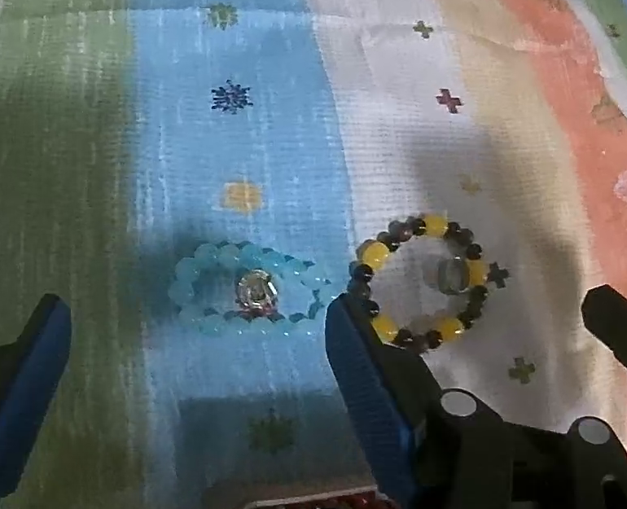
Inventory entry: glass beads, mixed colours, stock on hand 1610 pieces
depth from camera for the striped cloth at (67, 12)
around 0.243 m
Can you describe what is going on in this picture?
Beaded jewellery lies on a fabric with broad green, blue, white, cream and orange stripes and small printed motifs. Some of the beads are pale blue, while others are dark and yellow. Blue and black gripper parts reach in from the edges, and something with a dark red filling is partly visible at the bottom.
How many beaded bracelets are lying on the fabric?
Two
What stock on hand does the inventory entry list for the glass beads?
The entry lists 1610 pieces on hand.
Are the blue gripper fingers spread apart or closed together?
Spread apart, open
